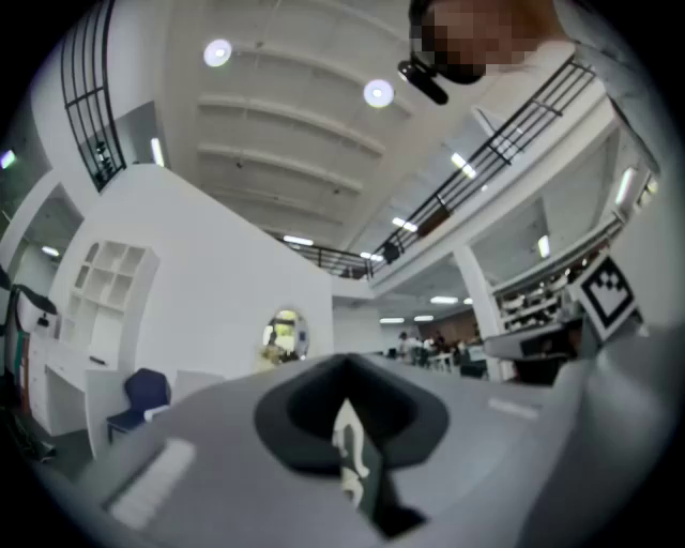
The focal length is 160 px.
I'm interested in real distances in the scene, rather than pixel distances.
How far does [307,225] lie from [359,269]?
10.368 ft

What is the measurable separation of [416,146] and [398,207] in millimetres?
2326

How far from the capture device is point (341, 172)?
4.679 metres

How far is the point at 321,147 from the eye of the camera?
388.9 centimetres

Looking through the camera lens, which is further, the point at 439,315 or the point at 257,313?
the point at 439,315

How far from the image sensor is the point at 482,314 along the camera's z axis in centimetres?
171.8

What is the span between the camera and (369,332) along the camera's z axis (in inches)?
198.18

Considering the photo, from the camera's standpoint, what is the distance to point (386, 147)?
4.104m

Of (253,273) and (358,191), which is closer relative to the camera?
(253,273)

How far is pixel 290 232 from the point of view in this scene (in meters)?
6.177

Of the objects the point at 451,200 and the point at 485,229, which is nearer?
the point at 485,229

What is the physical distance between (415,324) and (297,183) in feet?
24.153

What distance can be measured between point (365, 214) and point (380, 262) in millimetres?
1763

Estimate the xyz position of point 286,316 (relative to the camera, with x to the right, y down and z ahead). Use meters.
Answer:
(-0.547, 0.396, 1.518)

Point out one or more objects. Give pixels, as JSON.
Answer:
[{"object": "mirror", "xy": [284, 335]}]

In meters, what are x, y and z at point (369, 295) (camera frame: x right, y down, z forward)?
(0.690, 0.501, 4.002)

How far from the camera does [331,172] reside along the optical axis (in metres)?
4.651

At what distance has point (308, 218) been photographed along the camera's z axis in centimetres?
596.8
